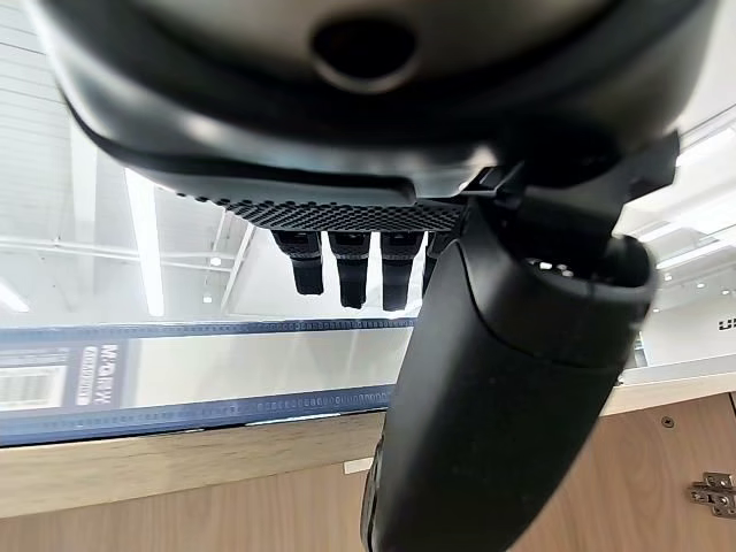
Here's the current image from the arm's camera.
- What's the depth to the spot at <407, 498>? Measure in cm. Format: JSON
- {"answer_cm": 7.1}
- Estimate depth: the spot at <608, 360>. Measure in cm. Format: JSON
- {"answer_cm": 5.5}
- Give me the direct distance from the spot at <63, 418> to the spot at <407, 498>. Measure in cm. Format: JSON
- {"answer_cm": 12.3}
